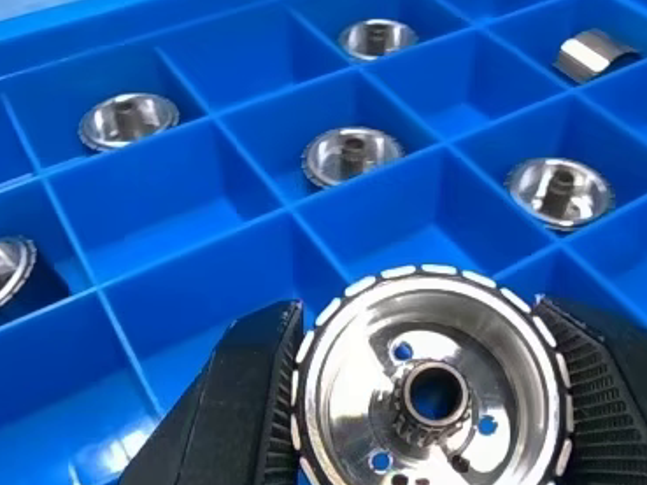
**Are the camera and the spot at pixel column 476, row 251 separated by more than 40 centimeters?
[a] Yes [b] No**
[b]

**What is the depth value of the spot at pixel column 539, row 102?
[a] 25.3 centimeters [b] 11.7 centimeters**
[a]

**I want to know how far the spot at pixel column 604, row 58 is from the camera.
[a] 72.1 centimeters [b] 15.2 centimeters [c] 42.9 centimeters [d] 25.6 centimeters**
[d]

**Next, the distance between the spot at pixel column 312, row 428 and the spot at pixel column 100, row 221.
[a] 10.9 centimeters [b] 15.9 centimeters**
[b]

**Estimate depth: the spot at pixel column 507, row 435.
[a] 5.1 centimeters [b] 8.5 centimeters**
[b]

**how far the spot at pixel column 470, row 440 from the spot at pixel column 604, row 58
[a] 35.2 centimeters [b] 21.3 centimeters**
[b]

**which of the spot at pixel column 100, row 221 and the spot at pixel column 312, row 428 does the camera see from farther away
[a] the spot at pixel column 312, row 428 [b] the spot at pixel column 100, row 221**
[b]

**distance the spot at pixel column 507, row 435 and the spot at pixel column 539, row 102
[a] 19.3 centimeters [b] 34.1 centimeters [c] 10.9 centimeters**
[a]

